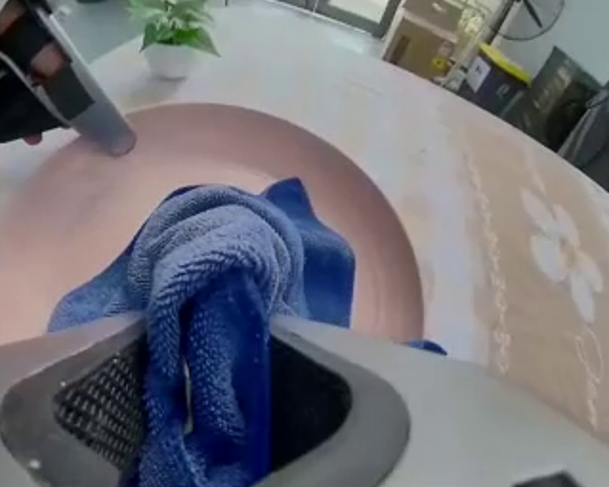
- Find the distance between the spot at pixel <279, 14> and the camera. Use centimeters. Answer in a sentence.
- In this image, the depth of the spot at pixel <279, 14> is roughly 233.9 cm.
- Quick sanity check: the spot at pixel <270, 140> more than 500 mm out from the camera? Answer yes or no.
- No
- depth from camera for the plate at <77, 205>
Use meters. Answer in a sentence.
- Along the camera's viewing axis, the plate at <77, 205> is 0.153 m out.
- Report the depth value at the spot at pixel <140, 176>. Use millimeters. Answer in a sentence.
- From where the picture was taken, the spot at pixel <140, 176> is about 182 mm away.
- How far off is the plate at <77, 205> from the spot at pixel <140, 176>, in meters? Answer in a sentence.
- The segment joining the spot at pixel <140, 176> and the plate at <77, 205> has a length of 0.051 m.
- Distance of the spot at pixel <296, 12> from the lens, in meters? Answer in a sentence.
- From the viewpoint of this photo, the spot at pixel <296, 12> is 2.490 m away.
